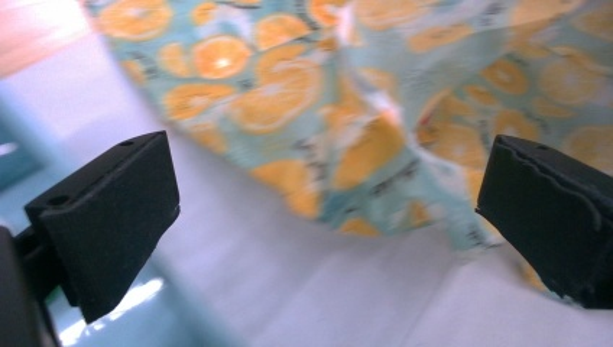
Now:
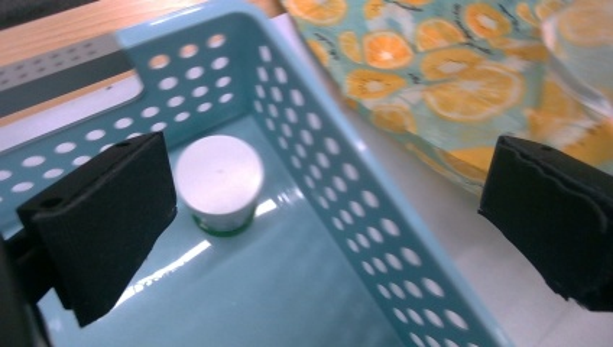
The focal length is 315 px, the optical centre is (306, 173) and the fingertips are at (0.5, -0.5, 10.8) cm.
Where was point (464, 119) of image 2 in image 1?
[265, 129]
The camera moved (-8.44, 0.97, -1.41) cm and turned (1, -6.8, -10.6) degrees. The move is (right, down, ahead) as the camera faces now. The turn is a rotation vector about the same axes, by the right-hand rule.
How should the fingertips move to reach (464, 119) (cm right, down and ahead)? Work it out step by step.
Match in image 1: (265, 129)
Lens distortion: small
With the camera's turn undone = (265, 129) rotated by (-1, 6.8, 10.6) degrees = (311, 132)
Parallax in x = 311 − 464 = -153 px
Pixels from centre = 311 − 306 = 5 px
Depth = (focal length × move right − pixels from centre × move ahead) ÷ parallax = (315 × (-8.44) − 5 × (-1.41)) ÷ (-153) = (-2658.6 − (-7.05)) ÷ (-153) = -2651.55 ÷ (-153) = 17.3 cm
Right of the camera = (x − centre x) × depth ÷ focal length = (464 − 306) × 17.3 ÷ 315 = 8.7 cm
Down from the camera = (y − centre y) × depth ÷ focal length = (119 − 173) × 17.3 ÷ 315 = -3.0 cm
Offset = (right, down, depth) − fingertips = (8.7, -3.0, 17.3) − (0.5, -0.5, 10.8) = (8.2, -2.5, 6.5) cm
Would the fingertips close on that exact spot? no
